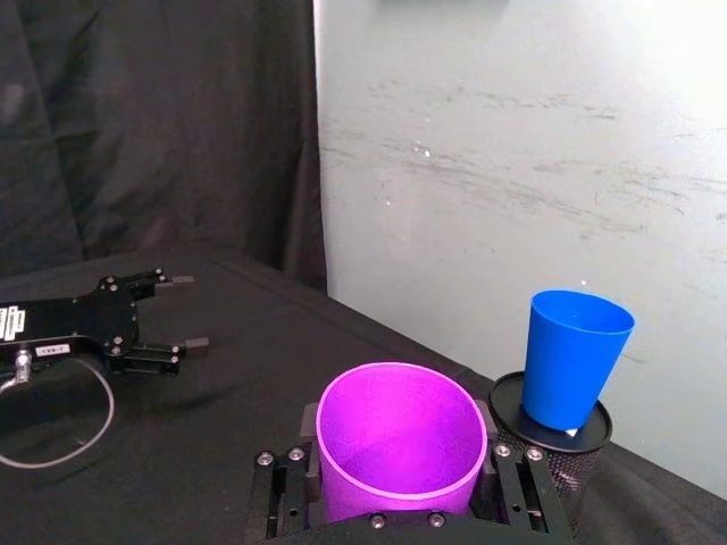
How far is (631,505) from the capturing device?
0.359m

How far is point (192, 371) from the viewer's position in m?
0.489

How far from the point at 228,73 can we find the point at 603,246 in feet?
2.268

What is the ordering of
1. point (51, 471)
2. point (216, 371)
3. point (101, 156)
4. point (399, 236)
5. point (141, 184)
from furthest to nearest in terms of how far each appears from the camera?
point (399, 236) → point (141, 184) → point (101, 156) → point (216, 371) → point (51, 471)

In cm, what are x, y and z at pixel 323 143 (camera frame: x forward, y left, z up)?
(101.4, 9.0, 29.4)

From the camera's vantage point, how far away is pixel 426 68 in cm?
77.4

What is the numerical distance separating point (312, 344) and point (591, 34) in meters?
0.541

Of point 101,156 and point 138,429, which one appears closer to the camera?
point 138,429

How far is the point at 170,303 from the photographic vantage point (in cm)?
62.6

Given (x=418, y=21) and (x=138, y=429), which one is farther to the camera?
(x=418, y=21)

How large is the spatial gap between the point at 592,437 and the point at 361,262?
2.489 ft

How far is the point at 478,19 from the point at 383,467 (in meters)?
0.715

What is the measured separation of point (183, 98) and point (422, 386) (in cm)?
77.2

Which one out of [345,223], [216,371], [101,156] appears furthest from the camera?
[345,223]

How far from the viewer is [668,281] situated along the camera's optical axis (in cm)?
59.1

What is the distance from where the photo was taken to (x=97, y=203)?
2.400 ft

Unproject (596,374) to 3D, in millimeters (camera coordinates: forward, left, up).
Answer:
(277, -146, -63)

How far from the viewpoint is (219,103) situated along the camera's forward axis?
0.810m

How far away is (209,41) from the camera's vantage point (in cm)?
76.4

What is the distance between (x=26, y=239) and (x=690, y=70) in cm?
92.0

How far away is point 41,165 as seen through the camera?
2.138 ft

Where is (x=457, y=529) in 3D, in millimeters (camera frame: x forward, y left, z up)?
(116, -25, -67)

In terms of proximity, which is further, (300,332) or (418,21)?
(418,21)
